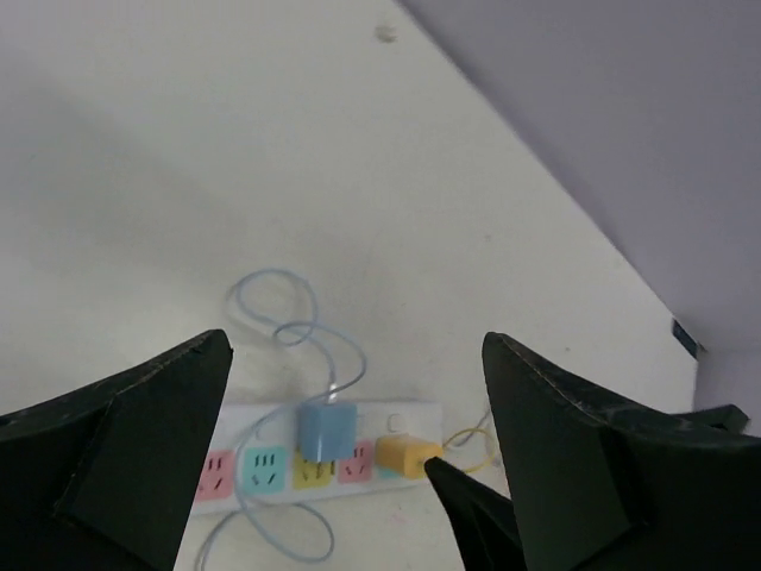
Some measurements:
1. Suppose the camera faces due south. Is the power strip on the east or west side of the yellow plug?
east
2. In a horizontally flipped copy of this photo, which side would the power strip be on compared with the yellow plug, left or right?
right
